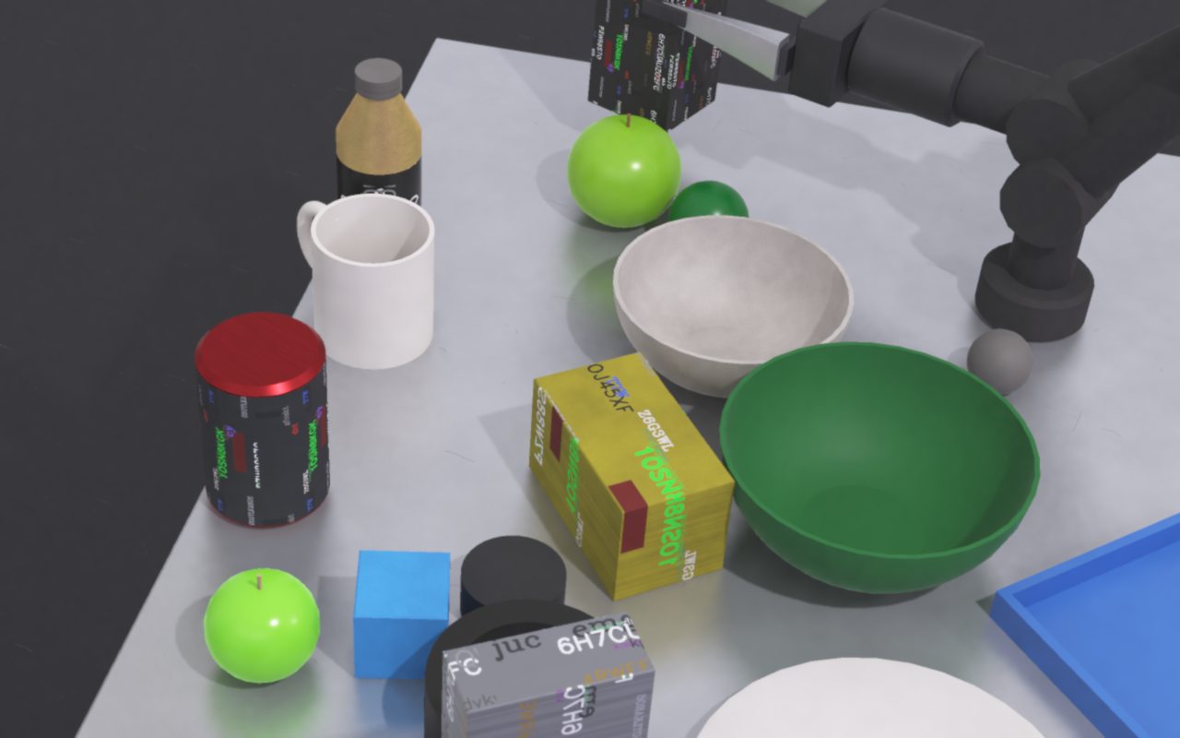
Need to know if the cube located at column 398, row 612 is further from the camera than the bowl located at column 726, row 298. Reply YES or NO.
NO.
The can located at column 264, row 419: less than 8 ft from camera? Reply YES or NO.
YES.
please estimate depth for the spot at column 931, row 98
4.4 ft.
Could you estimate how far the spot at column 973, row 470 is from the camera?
4.0 ft.
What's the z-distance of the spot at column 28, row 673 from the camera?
6.6 ft.
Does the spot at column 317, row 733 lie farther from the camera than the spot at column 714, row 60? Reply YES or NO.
NO.
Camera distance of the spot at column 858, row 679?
3.6 ft.
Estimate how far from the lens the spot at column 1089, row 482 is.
4.1 ft.
